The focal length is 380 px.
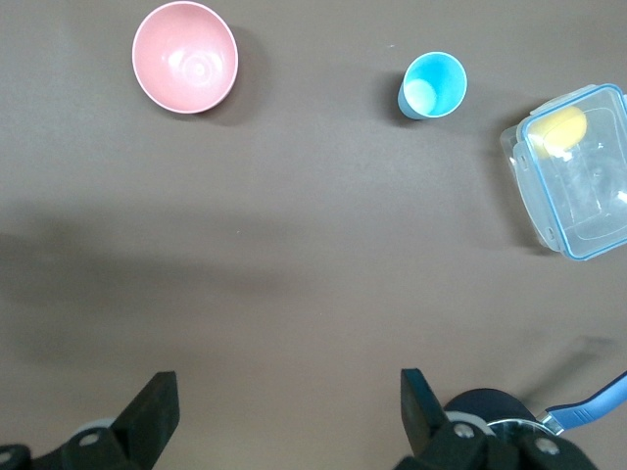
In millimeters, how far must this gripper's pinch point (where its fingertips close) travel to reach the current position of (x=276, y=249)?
406

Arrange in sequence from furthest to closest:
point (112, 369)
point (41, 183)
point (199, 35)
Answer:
point (112, 369), point (41, 183), point (199, 35)

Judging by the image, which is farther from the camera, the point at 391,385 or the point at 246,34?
the point at 391,385

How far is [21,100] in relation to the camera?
53.3cm

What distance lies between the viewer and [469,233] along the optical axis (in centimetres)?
56.3

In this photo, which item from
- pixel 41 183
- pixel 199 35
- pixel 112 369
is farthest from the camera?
pixel 112 369

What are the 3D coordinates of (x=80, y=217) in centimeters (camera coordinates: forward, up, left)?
(55.7, 2.8, 34.8)

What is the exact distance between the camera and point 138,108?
53.6cm

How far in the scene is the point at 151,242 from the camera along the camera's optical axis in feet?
1.848

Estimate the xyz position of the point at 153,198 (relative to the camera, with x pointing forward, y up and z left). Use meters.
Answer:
(0.554, 0.056, 0.238)

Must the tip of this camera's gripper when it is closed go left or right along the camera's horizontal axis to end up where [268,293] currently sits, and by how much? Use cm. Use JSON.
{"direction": "left", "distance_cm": 6.0}

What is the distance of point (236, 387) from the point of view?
1.956ft

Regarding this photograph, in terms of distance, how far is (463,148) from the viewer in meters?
0.546

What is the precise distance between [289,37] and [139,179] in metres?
0.295

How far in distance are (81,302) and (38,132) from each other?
10.07 inches

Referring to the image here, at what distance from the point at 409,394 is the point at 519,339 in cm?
54.5

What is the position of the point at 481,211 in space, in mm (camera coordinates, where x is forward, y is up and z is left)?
(558, 38, -245)

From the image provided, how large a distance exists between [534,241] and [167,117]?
1.869 ft

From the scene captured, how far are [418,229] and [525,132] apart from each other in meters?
0.187

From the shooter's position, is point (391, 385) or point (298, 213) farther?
point (391, 385)

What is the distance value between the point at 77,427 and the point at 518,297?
727 mm

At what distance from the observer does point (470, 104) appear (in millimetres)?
537

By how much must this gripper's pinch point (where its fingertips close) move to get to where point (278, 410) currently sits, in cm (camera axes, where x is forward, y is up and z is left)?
(43.8, -21.8, 4.9)

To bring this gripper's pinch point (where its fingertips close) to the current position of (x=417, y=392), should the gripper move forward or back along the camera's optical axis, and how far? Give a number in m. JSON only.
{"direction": "back", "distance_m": 0.036}

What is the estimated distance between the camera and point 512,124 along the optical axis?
54.2 cm

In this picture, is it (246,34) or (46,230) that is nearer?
(246,34)

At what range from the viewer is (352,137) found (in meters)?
0.543
